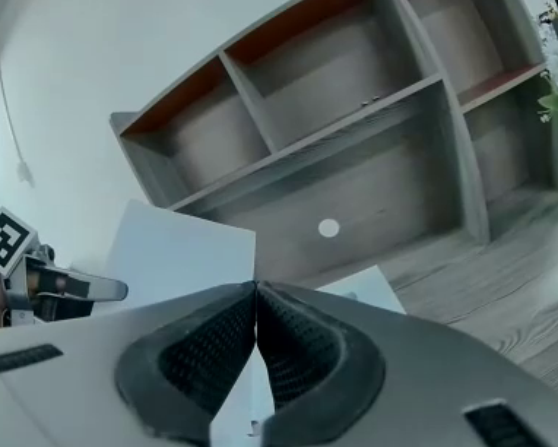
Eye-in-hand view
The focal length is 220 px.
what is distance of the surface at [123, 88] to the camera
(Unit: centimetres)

about 47.2 cm

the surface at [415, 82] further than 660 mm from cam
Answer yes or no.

no

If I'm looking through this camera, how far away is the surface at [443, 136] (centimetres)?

about 35.7 cm

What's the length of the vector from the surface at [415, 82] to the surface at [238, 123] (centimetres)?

about 39.2 cm

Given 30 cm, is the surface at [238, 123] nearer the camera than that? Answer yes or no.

no

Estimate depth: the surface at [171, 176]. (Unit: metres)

about 0.532 m

